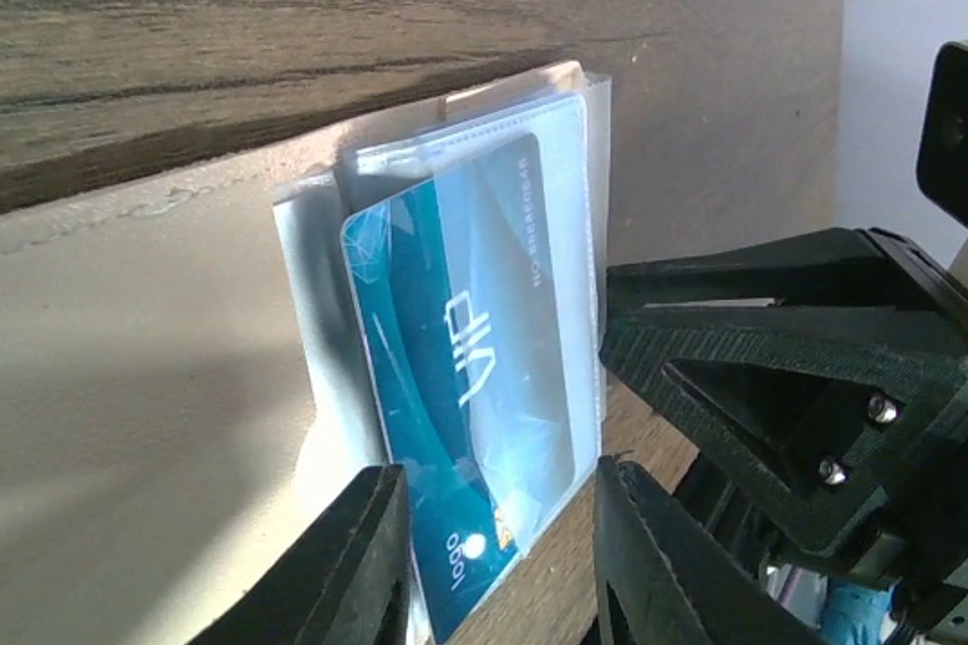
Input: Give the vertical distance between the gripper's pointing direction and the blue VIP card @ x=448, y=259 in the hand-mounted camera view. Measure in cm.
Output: 1.8 centimeters up
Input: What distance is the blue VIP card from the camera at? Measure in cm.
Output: 12.2 centimeters
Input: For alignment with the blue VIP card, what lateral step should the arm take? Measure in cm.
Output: 0.9 centimeters to the left
